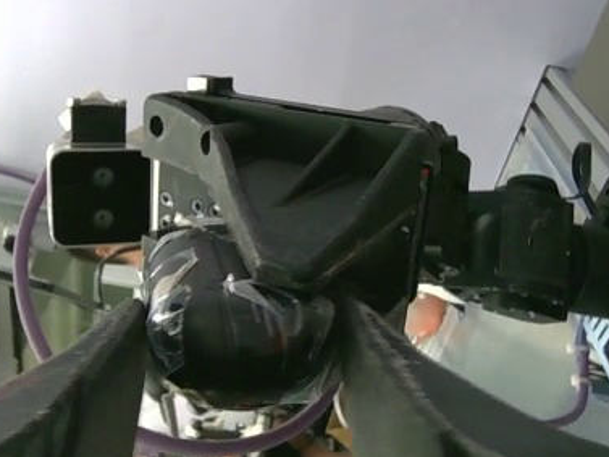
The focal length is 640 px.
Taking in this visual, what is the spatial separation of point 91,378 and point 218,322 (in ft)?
0.107

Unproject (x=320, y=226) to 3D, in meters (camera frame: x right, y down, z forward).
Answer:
(0.004, 0.000, 0.147)

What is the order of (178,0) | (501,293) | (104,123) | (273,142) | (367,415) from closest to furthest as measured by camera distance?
(367,415), (273,142), (104,123), (501,293), (178,0)

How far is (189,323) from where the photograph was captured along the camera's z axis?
0.122 m

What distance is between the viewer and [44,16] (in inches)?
25.83

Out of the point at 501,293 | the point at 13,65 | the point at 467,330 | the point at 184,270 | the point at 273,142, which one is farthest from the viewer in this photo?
the point at 467,330

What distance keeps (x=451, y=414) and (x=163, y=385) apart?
0.068 meters

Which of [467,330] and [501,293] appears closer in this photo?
[501,293]

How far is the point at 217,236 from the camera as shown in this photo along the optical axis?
15.3 centimetres

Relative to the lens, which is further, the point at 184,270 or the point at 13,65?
the point at 13,65

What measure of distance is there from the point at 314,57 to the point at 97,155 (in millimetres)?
471

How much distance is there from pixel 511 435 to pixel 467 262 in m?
0.350

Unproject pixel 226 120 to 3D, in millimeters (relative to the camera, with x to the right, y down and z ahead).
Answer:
(-26, -36, 209)

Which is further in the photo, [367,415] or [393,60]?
[393,60]

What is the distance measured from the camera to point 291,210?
0.155 metres

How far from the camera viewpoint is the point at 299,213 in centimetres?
15.3

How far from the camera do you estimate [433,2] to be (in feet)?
2.133

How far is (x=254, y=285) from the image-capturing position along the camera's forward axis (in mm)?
129

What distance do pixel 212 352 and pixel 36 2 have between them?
647 mm

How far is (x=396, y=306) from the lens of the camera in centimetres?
19.6

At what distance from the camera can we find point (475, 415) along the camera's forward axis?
0.084 m

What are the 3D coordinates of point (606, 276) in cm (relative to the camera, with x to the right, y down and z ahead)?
(19.8, 3.2, 42.8)

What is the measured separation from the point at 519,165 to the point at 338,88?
22.2 cm
